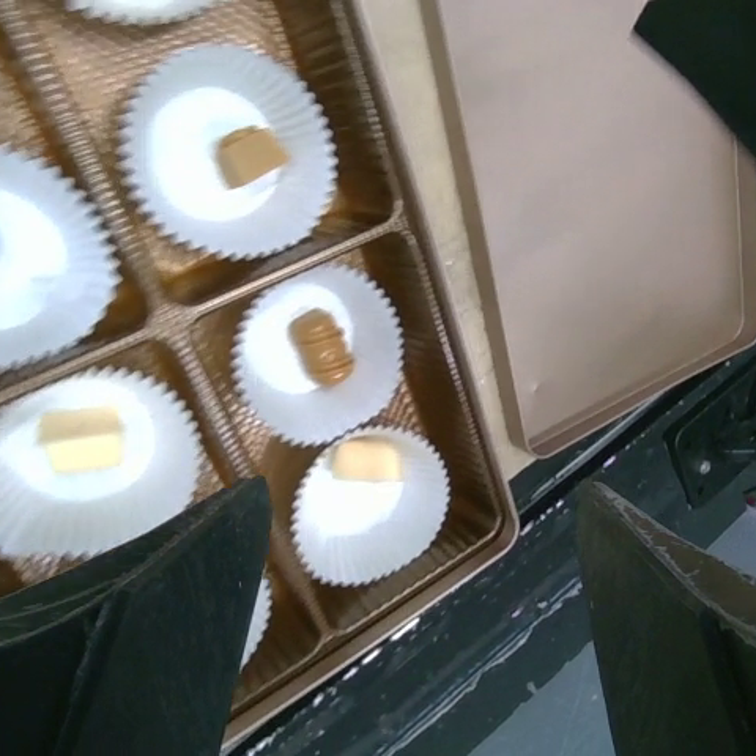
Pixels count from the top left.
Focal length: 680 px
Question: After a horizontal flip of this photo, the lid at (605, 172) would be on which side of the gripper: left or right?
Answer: Left

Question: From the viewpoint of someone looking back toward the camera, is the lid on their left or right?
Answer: Left

